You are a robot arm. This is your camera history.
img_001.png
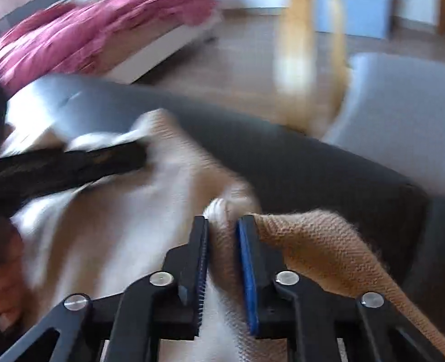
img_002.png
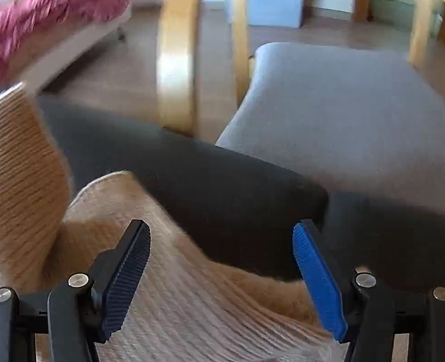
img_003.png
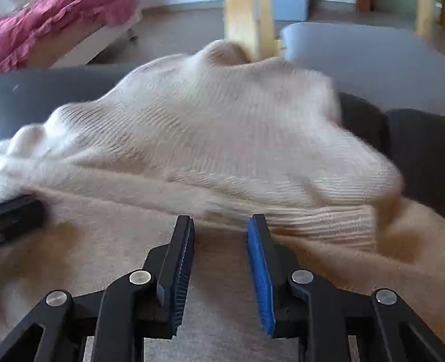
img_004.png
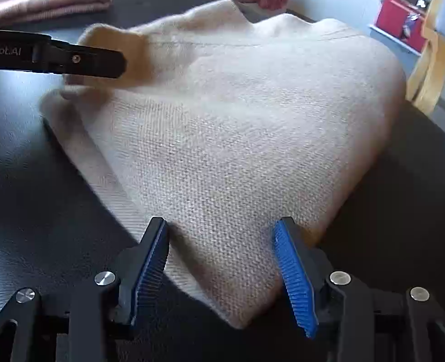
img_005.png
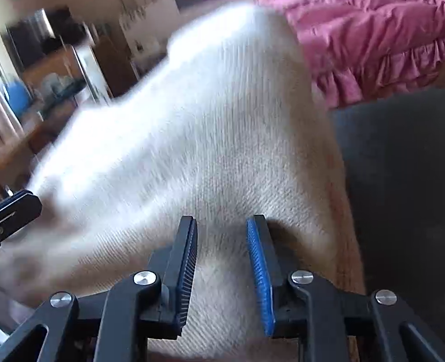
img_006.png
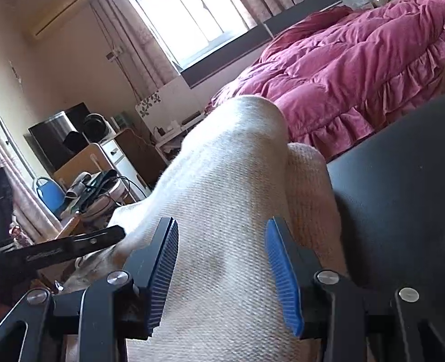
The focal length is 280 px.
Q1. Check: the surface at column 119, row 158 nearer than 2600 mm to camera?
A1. yes

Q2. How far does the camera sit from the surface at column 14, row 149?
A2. 1297 mm

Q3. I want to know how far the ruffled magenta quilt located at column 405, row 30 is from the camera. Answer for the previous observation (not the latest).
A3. 531 mm

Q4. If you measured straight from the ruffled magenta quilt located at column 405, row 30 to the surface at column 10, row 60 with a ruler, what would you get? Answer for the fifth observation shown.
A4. 2040 mm

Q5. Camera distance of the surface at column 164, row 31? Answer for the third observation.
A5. 1815 mm

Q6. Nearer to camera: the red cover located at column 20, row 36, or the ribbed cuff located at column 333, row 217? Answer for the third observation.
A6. the ribbed cuff

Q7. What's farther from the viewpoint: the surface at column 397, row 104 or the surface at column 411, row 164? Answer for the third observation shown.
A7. the surface at column 397, row 104

